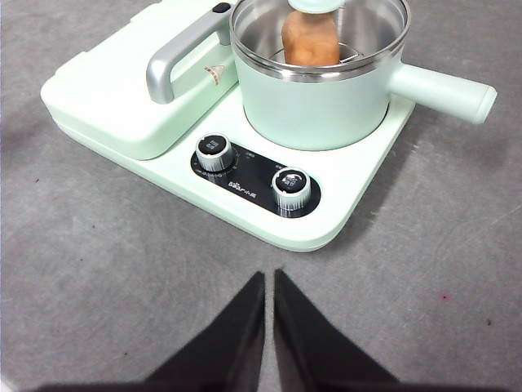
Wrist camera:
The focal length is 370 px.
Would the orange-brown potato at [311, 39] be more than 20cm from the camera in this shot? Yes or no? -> yes
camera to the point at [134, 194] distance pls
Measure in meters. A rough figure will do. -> about 0.41m
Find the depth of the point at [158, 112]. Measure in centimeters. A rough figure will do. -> about 36cm
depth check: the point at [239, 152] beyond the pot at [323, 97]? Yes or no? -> yes
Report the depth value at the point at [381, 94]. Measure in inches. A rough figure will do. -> about 13in
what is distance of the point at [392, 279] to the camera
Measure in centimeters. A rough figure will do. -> about 33cm
